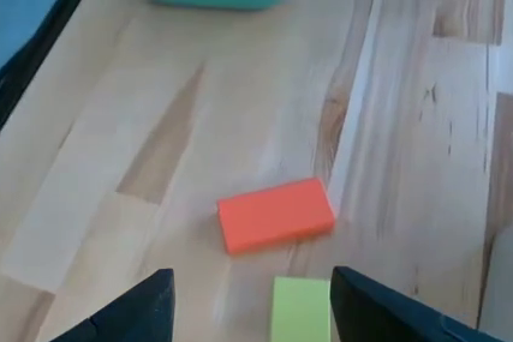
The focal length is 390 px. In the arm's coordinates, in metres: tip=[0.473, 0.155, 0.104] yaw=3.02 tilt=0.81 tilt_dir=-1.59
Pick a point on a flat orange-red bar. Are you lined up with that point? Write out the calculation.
Flat orange-red bar: pixel (275, 216)
Spot straight below the gripper: (262, 339)
Offset right in the image ~ 0.011 m
Offset up in the image ~ 0.062 m
Image right, in the arm's axes = (cos(yaw), sin(yaw)) = (cos(3.02), sin(3.02)) = (-0.993, 0.121)
Image up, in the arm's axes = (-sin(yaw), cos(yaw)) = (-0.121, -0.993)
Move = offset right * image right + offset up * image up = 0.011 * (-0.993, 0.121) + 0.062 * (-0.121, -0.993) = (-0.018, -0.060) m
Goal = tip + move = (0.473, 0.155) + (-0.018, -0.060) = (0.455, 0.095) m
Distance to move = sqrt((-0.018)**2 + (-0.060)**2) = 0.063 m
Lined up (within 0.02 m)? 0.063 >= 0.02, so no
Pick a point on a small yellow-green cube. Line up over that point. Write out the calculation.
Small yellow-green cube: pixel (299, 315)
Spot straight below the gripper: (262, 339)
Offset right in the image ~ 0.019 m
Offset up in the image ~ 0.008 m
Image right, in the arm's axes = (cos(yaw), sin(yaw)) = (cos(3.02), sin(3.02)) = (-0.993, 0.121)
Image up, in the arm's axes = (-sin(yaw), cos(yaw)) = (-0.121, -0.993)
Move = offset right * image right + offset up * image up = 0.019 * (-0.993, 0.121) + 0.008 * (-0.121, -0.993) = (-0.020, -0.006) m
Goal = tip + move = (0.473, 0.155) + (-0.020, -0.006) = (0.453, 0.149) m
Distance to move = sqrt((-0.020)**2 + (-0.006)**2) = 0.021 m
Lined up already (within 0.02 m)? 0.021 >= 0.02, so no
